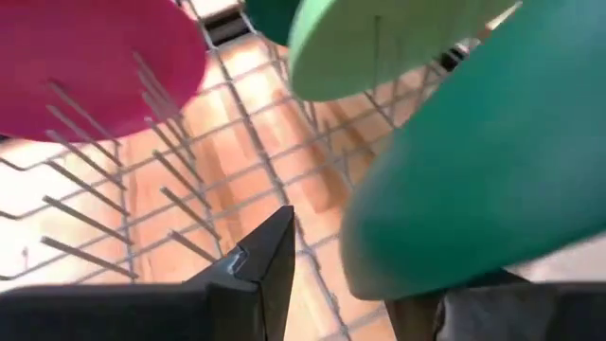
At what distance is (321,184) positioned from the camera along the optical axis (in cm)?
32.9

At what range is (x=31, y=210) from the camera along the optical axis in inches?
14.50

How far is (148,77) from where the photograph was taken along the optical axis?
0.27 m

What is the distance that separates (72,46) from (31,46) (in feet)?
0.08

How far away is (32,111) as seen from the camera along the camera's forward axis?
0.26 metres

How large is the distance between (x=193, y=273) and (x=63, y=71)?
0.678ft

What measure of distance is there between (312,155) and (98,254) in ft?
0.84

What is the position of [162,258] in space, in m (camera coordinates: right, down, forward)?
(-0.144, 0.089, 0.315)

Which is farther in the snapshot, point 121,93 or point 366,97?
point 366,97

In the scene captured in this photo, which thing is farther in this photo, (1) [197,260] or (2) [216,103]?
(2) [216,103]

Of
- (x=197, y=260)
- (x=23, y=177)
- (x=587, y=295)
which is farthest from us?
(x=23, y=177)

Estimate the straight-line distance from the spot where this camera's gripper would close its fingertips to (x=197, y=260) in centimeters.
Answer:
24.0

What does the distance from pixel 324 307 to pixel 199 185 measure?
0.637 ft

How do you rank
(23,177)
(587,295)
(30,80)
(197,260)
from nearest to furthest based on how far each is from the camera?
(587,295), (30,80), (197,260), (23,177)

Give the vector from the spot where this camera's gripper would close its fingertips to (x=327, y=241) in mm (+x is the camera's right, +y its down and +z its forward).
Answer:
(13, 48, 184)

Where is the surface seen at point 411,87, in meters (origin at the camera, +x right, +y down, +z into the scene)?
(0.133, -0.102, 0.374)

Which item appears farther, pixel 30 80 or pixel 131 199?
pixel 131 199

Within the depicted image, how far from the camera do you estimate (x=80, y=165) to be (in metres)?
0.40

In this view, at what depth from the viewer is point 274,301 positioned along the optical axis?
7.0 centimetres

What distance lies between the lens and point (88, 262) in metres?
0.33

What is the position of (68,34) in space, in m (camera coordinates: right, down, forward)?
(-0.172, -0.100, 0.224)

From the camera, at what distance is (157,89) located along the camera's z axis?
285mm

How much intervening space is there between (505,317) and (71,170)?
1.594 feet

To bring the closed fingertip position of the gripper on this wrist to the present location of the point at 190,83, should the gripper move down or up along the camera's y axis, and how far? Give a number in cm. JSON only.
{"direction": "up", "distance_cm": 10.2}

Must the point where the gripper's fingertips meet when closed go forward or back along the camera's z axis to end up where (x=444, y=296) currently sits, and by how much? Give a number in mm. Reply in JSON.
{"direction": "back", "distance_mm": 50}

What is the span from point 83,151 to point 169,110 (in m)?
0.20

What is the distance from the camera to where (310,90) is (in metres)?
0.23
